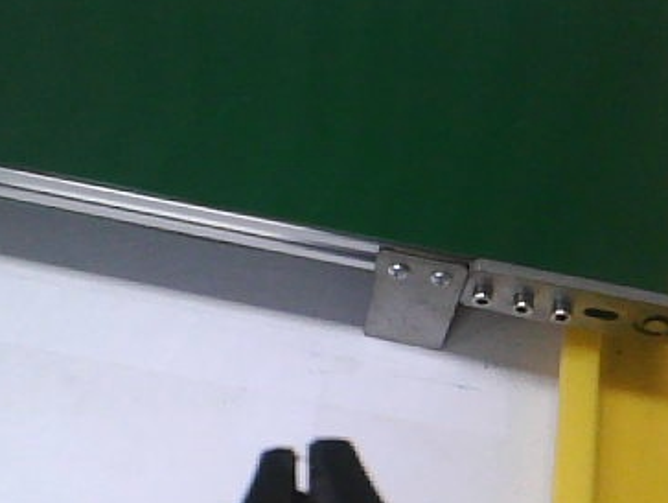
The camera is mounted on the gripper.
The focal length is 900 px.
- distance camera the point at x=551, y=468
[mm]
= 357
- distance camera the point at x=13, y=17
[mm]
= 369
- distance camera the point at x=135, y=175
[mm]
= 333
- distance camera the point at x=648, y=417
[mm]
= 370
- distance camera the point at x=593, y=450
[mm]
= 332
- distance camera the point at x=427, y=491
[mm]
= 350
